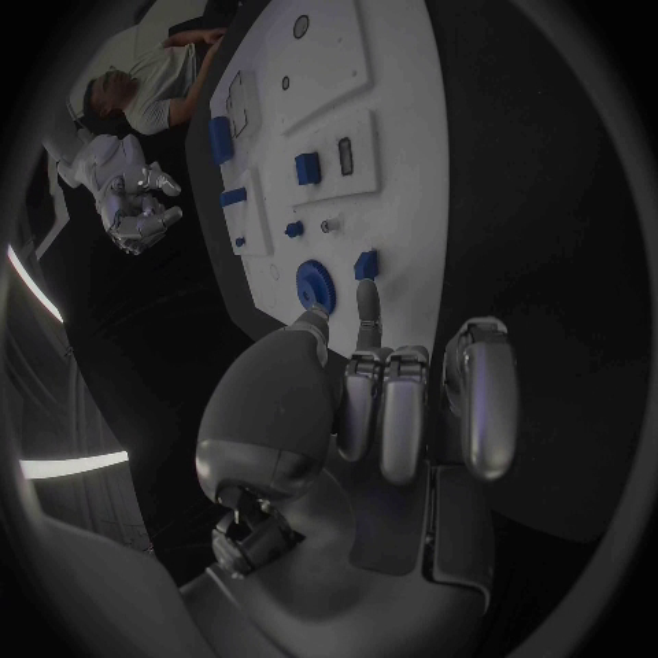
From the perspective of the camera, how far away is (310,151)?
14.2cm

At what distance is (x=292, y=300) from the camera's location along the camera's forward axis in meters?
0.289

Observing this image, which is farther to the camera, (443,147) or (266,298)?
(266,298)

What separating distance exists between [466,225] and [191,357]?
5.467 feet

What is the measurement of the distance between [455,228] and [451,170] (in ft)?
0.108

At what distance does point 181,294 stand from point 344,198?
158.2 cm

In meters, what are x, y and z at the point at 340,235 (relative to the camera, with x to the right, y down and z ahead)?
(0.008, -0.075, 0.174)

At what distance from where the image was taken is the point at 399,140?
0.101 metres

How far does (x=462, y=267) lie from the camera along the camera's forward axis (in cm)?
11.5

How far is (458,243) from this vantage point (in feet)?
0.362

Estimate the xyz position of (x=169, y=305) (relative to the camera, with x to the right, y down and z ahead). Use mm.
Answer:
(-1263, -155, 1112)

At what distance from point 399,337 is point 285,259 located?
0.179 metres

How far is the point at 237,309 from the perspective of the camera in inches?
21.90

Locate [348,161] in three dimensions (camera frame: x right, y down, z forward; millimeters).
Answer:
(13, -108, 125)

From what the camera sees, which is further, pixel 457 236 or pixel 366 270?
pixel 366 270

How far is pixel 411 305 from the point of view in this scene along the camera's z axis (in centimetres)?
15.3

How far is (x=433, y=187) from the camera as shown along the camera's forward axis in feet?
0.333

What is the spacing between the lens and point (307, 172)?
0.455ft

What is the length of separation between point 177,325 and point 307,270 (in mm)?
1534

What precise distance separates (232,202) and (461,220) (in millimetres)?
277

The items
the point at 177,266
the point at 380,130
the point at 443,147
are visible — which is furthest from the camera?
the point at 177,266

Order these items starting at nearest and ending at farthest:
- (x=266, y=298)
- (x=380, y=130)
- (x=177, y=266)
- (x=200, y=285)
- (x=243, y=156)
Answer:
(x=380, y=130)
(x=243, y=156)
(x=266, y=298)
(x=177, y=266)
(x=200, y=285)

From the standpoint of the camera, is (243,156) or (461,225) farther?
(243,156)
